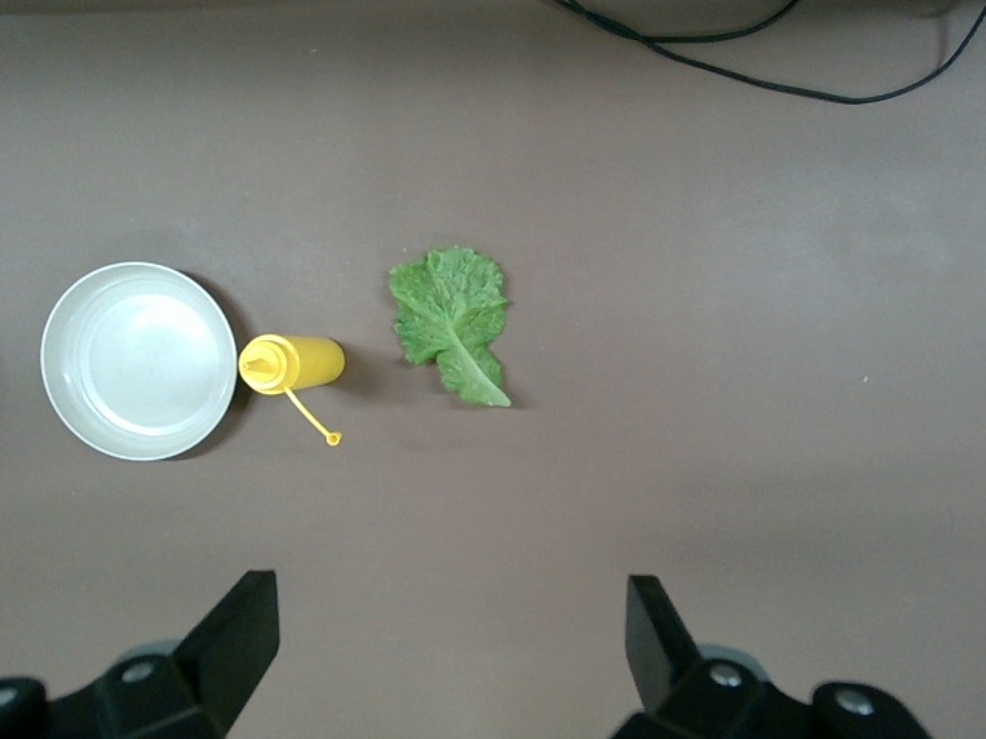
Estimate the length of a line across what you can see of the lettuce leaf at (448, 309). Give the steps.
Actual size ≈ 13.9 cm
Edges: (446, 248), (451, 390)
Apparent size = sqrt((451 - 446)^2 + (390 - 248)^2) = 142 px
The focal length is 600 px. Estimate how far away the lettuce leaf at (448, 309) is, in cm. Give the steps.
Distance = focal length * actual size / apparent size = 600 * 13.9 / 142 = 58.7 cm
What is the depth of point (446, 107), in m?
0.589
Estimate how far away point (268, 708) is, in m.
0.633
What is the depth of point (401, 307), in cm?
58.9
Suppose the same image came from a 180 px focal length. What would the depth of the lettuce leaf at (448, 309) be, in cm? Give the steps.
Distance = focal length * actual size / apparent size = 180 * 13.9 / 142 = 17.6 cm
